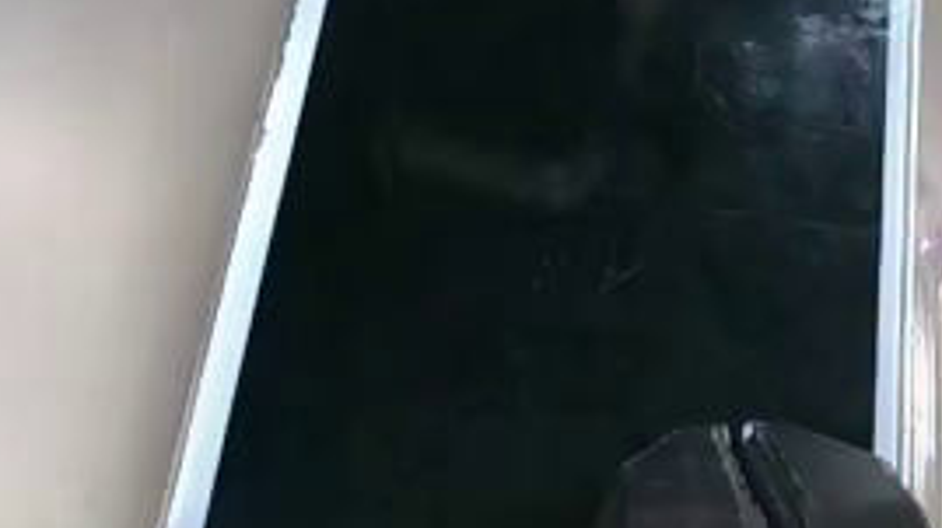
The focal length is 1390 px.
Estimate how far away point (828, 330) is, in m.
0.108
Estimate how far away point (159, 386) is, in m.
0.106
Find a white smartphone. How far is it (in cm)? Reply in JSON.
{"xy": [583, 187], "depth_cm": 10.9}
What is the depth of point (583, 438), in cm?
10.0
